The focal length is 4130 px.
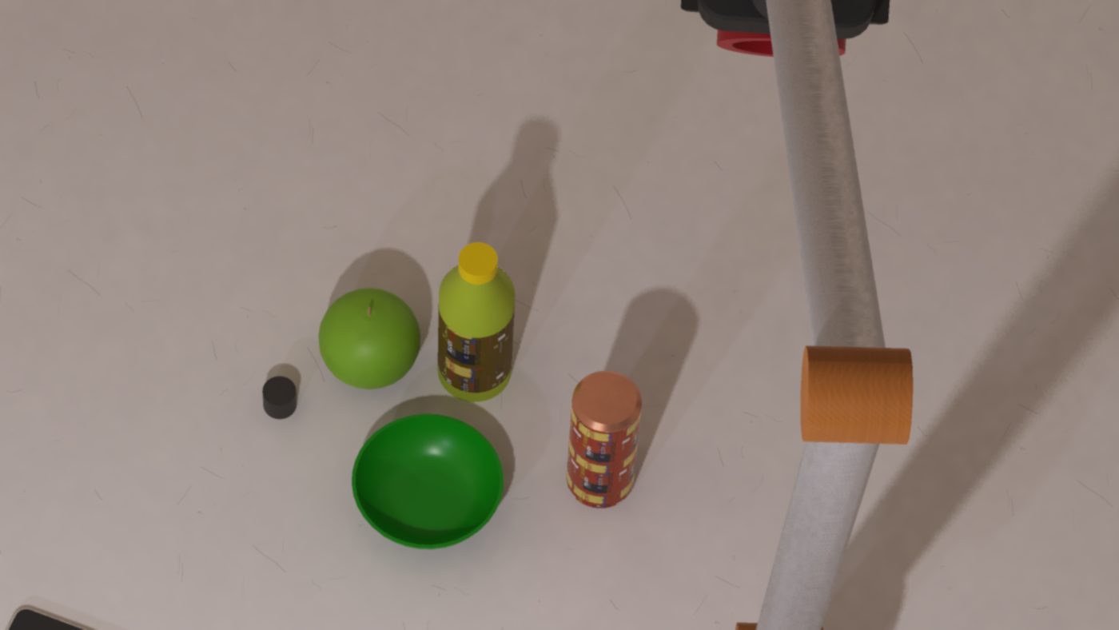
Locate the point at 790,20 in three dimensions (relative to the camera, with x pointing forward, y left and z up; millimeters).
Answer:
(2806, -157, 200)

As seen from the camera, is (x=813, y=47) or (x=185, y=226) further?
(x=185, y=226)

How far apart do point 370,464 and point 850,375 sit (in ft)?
2.686

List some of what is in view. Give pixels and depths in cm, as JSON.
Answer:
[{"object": "can", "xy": [603, 439], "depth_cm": 313.4}, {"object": "cylinder", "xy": [279, 397], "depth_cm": 325.1}]

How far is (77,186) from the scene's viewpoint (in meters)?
3.369

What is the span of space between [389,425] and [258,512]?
0.123 meters

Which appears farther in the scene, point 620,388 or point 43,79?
point 43,79

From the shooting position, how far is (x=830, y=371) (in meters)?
2.480

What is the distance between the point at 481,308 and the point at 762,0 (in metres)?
0.357

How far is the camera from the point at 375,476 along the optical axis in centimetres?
323.0

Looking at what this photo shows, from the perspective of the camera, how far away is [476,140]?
11.169ft

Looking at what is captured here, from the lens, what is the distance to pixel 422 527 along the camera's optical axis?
10.560 feet

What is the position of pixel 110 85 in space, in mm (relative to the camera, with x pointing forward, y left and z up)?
(3420, 372, 190)

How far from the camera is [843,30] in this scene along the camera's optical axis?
3062mm

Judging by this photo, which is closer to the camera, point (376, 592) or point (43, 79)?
point (376, 592)

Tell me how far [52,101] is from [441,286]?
0.423 meters

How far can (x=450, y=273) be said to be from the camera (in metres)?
3.187

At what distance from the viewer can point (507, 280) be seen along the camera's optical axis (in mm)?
3185
